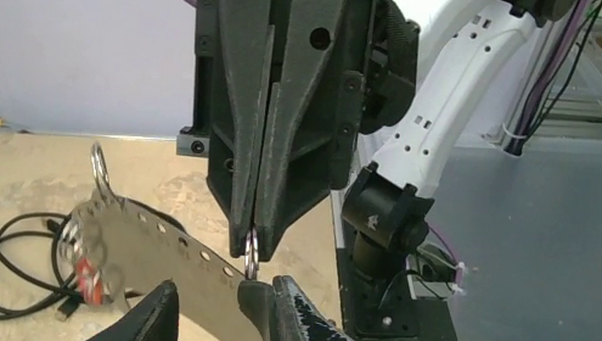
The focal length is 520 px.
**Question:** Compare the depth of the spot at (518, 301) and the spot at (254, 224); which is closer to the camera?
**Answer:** The spot at (254, 224).

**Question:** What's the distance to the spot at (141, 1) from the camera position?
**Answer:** Approximately 72.5 centimetres.

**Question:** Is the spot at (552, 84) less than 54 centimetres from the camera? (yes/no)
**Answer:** No.

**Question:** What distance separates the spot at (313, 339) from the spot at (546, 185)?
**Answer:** Approximately 79.4 centimetres.

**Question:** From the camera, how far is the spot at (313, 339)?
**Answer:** Approximately 9.9 centimetres.

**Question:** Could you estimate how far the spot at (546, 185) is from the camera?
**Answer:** Approximately 80.7 centimetres.

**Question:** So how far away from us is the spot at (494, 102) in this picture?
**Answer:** Approximately 84.4 centimetres.

